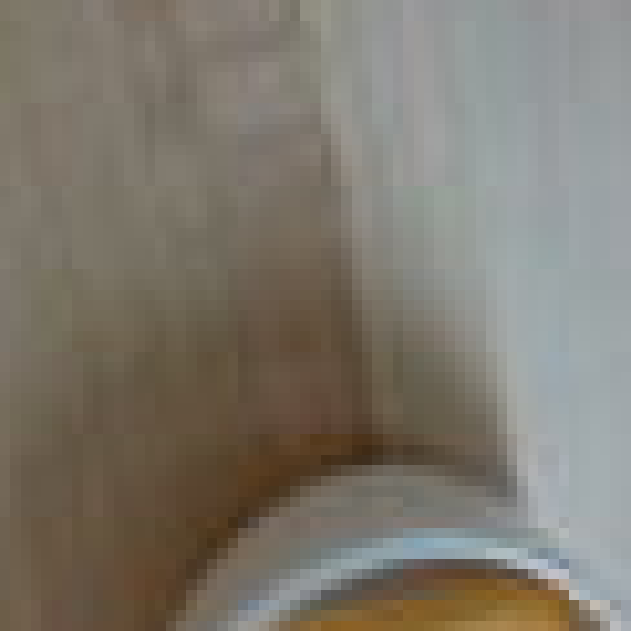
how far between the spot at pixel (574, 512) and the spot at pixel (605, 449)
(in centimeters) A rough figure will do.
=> 1 cm.
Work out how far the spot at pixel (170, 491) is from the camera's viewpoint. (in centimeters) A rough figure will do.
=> 25 cm.
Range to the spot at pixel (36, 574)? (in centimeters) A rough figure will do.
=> 25 cm.
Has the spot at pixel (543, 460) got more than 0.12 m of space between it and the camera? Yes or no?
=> Yes.
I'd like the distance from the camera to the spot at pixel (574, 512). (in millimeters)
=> 261 mm.
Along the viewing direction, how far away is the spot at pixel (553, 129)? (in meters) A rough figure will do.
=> 0.24 m.
